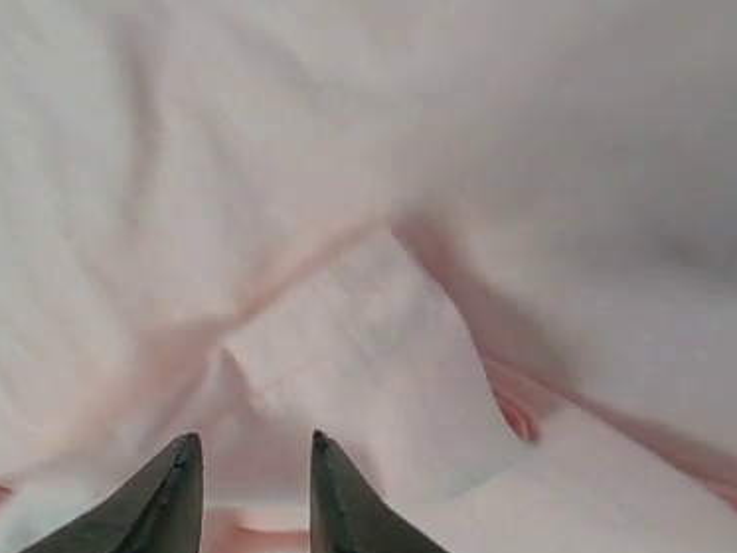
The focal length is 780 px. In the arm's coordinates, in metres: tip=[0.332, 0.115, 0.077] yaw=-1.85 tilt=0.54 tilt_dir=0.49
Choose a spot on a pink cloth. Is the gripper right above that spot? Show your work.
Pink cloth: at (30, 184)
Spot straight below the gripper: (354, 322)
Error right in the image ≈ -0.099 m
Error up in the image ≈ 0.025 m
Image right, in the arm's axes = (cos(yaw), sin(yaw)) = (cos(-1.85), sin(-1.85)) = (-0.276, -0.961)
Image up, in the arm's axes = (-sin(yaw), cos(yaw)) = (0.961, -0.276)
Move = error right × image right + error up × image up = -0.099 × (-0.276, -0.961) + 0.025 × (0.961, -0.276) = (0.051, 0.088) m
New position = tip + move = (0.332, 0.115) + (0.051, 0.088) = (0.383, 0.203) m
Length of the move = √(0.051² + 0.088²) = 0.102 m
Lined up (within 0.02 m)? 0.102 ≥ 0.02, so no
